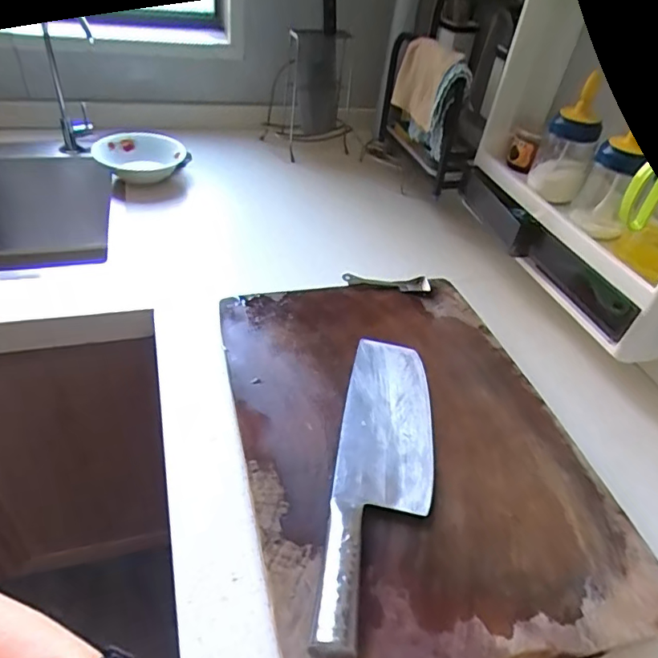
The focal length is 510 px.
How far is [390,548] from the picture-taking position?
394mm

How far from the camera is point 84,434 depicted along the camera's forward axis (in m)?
0.797

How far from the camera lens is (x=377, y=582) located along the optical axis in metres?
0.375

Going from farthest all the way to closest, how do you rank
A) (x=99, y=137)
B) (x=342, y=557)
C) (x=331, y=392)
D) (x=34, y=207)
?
1. (x=34, y=207)
2. (x=99, y=137)
3. (x=331, y=392)
4. (x=342, y=557)

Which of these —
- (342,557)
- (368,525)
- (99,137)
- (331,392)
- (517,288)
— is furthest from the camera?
(99,137)

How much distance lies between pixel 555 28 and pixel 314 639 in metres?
0.768

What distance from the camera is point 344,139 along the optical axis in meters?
0.992

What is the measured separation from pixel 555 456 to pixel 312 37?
75.0cm

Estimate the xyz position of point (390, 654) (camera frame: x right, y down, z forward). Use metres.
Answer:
(0.041, 0.219, 0.344)

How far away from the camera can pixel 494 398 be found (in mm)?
518

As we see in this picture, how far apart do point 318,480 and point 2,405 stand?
51.7 centimetres

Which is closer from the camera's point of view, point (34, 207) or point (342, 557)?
point (342, 557)

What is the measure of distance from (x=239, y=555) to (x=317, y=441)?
113mm

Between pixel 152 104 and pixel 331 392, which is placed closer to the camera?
pixel 331 392

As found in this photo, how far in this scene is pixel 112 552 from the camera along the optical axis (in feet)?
3.289

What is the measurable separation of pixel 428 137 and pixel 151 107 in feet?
1.561

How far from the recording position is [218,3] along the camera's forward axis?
3.112 feet

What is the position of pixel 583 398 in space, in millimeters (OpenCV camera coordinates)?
(292, 80, 586)

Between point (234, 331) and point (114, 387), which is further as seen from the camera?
point (114, 387)

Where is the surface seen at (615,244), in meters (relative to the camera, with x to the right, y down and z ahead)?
(0.342, -0.101, 0.608)

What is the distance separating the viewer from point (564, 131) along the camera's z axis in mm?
654

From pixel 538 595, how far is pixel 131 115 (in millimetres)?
950

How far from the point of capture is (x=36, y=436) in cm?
77.0
